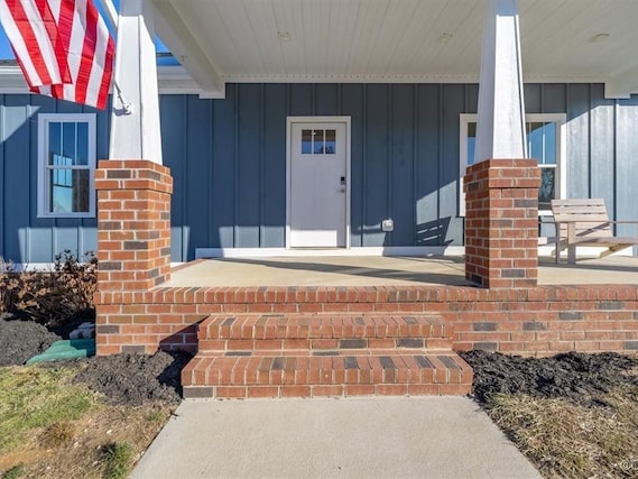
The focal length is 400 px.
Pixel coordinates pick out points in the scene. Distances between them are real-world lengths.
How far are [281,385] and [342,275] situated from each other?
1517 mm

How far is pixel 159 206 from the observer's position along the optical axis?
10.3 ft

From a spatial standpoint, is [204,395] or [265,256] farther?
[265,256]

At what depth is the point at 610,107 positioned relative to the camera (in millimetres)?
5557

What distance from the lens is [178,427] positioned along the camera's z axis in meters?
1.99

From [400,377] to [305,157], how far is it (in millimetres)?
4046

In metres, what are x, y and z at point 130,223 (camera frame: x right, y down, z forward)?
(-1.33, -0.11, 2.89)

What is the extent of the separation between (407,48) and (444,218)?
2.30m

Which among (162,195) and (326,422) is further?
(162,195)

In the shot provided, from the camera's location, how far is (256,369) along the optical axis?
90.2 inches

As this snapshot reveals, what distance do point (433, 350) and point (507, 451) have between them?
847 millimetres

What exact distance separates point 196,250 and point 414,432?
437 cm

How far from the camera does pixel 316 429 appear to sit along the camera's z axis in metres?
1.96

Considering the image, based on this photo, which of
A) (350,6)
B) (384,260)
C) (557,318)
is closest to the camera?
(557,318)

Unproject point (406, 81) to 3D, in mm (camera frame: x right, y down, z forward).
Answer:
(1218, -2200, 5557)

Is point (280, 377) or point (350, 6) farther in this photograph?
point (350, 6)

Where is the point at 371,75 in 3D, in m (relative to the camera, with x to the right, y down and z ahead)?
(0.72, -2.24, 5.48)

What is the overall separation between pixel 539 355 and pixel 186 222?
4.58m

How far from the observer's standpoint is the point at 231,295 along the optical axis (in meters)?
2.85

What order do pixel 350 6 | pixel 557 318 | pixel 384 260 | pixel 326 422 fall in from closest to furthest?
pixel 326 422
pixel 557 318
pixel 350 6
pixel 384 260

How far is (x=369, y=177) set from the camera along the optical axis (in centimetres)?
564

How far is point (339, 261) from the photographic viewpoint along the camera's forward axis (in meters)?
4.74

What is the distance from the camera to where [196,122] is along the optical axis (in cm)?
563
